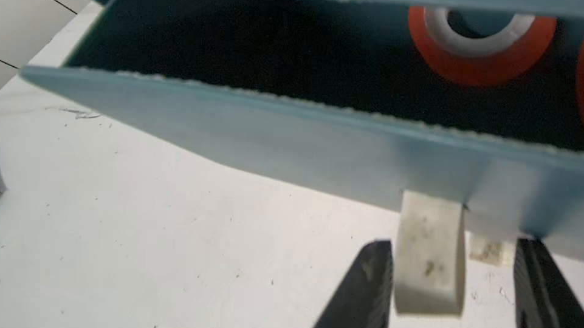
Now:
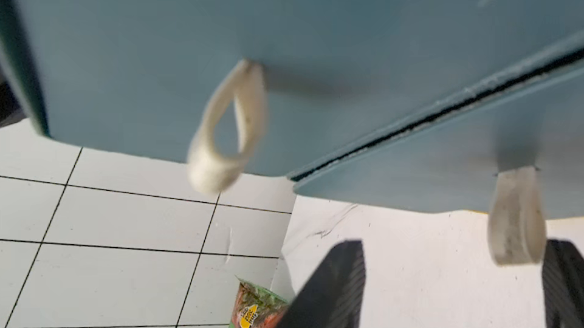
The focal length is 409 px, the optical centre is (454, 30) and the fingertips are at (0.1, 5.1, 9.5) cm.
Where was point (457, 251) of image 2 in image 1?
[291, 197]
